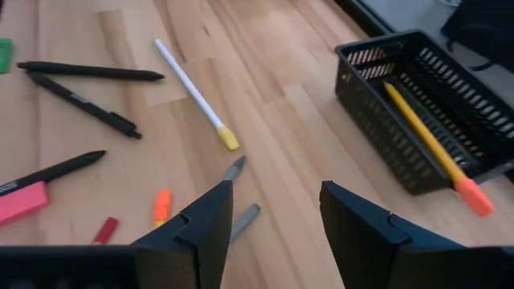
Q1. To centre the red crayon in a zoomed-in view, which direction should the view window pan, left or right?
A1. left

Q2. Swiping the red crayon away from the gripper: left or right, from the camera's view?
A2. left

